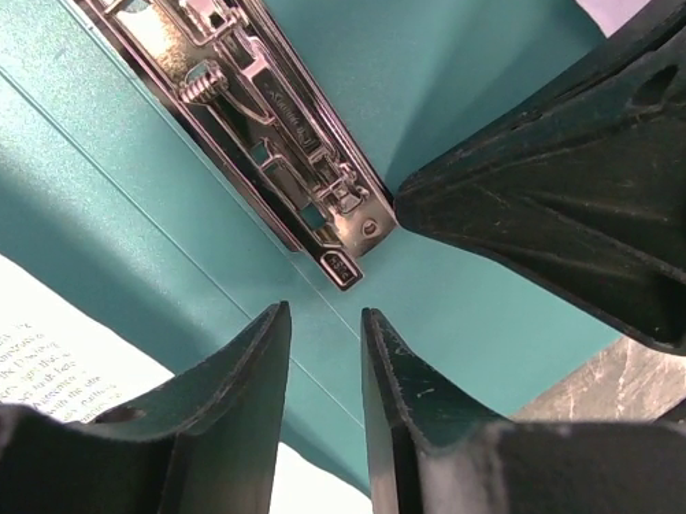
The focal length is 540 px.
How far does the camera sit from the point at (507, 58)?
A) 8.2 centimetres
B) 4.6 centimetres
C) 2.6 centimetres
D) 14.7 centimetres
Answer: D
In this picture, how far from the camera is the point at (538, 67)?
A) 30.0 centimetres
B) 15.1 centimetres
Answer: B
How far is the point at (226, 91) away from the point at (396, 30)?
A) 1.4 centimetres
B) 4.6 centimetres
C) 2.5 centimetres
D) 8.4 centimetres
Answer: B
